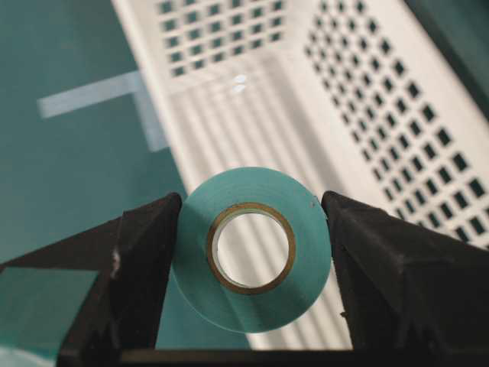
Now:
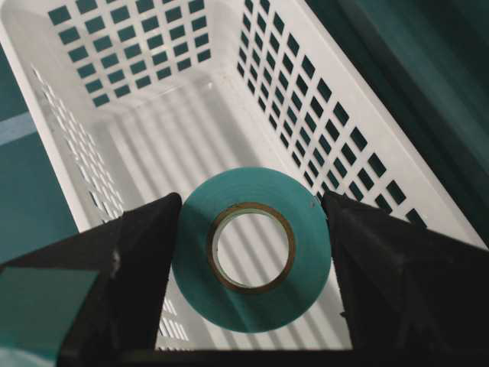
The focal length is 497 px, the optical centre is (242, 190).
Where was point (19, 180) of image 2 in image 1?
[98, 140]
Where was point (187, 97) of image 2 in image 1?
[255, 75]
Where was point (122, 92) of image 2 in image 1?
[198, 66]
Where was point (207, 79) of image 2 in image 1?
[275, 60]
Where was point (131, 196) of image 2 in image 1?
[200, 161]
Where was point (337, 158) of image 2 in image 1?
[402, 134]
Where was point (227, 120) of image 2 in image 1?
[291, 98]
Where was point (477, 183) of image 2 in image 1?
out of view
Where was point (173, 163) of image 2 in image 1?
[240, 134]
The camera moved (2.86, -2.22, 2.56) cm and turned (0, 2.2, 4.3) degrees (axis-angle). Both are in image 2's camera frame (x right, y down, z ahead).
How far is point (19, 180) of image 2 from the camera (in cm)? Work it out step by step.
Match in image 1: (98, 140)
Lens distortion: small
Corrected for the turn = (98, 140) rotated by (0, -2.2, -4.3) degrees = (74, 151)
Parallax in x = 74 - 19 = 55 px
Pixels from centre = 74 - 242 = -168 px
Depth = (focal length * move right - pixels from centre * move ahead) / parallax = (497 * 2.86 - (-168) * 2.56) / 55 = (1421.42 - (-430.08)) / 55 = 1851.5 / 55 = 33.7 cm
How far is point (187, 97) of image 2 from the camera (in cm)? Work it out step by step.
Match in image 1: (255, 75)
Lens distortion: small
Corrected for the turn = (255, 75) rotated by (0, -2.2, -4.3) degrees = (227, 75)
Parallax in x = 227 - 187 = 40 px
Pixels from centre = 227 - 242 = -15 px
Depth = (focal length * move right - pixels from centre * move ahead) / parallax = (497 * 2.86 - (-15) * 2.56) / 40 = (1421.42 - (-38.4)) / 40 = 1459.82 / 40 = 36.5 cm
